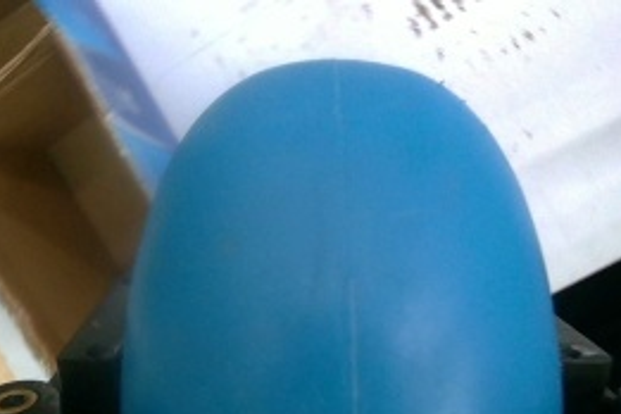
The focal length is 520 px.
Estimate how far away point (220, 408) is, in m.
0.064
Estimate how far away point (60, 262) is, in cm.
33.5
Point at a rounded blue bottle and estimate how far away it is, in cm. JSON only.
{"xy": [343, 320], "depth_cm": 6.4}
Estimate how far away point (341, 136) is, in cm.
7.4
